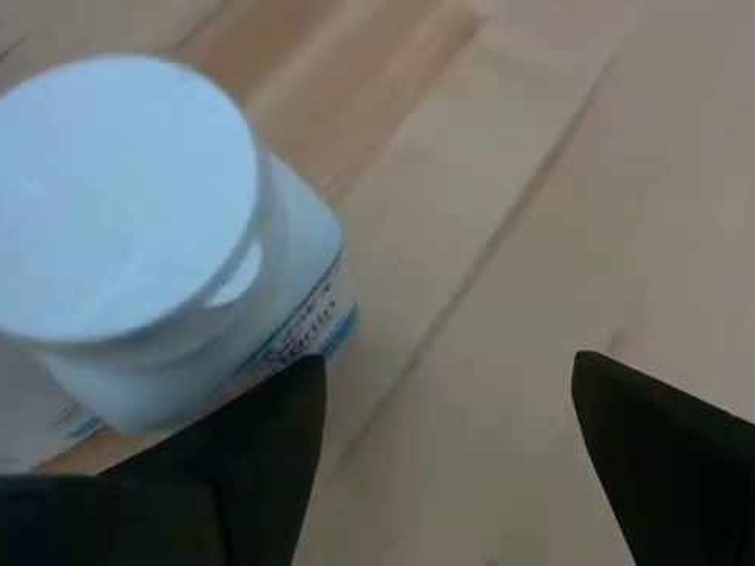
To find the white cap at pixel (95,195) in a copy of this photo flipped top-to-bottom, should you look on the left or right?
left

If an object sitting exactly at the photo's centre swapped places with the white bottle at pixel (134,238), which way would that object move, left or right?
left

